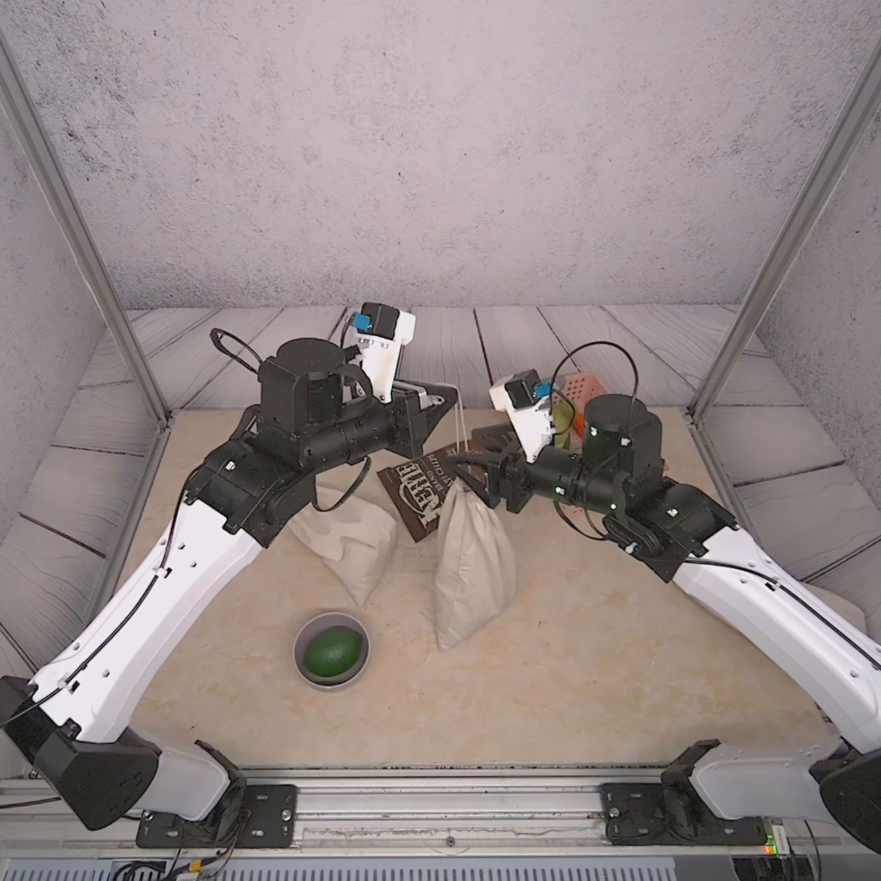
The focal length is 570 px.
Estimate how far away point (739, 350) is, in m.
1.119
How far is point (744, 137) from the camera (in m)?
0.859
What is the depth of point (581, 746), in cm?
80.6
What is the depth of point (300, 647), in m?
0.846
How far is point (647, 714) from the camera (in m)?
0.836
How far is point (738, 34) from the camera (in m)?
0.761
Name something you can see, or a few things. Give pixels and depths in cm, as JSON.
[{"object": "aluminium base rail", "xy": [469, 811], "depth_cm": 75.8}]
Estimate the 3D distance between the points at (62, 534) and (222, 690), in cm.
36.0
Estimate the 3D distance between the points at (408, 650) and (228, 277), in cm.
72.4
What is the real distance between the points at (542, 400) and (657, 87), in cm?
55.7
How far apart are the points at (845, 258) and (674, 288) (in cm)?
25.3
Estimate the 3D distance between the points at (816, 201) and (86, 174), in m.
1.149
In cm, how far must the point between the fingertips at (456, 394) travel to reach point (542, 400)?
9.2
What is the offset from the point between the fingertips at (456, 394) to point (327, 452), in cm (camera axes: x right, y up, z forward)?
-12.8, -6.3, -10.6
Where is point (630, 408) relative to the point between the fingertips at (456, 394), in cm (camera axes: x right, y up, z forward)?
15.5, -2.2, -8.7
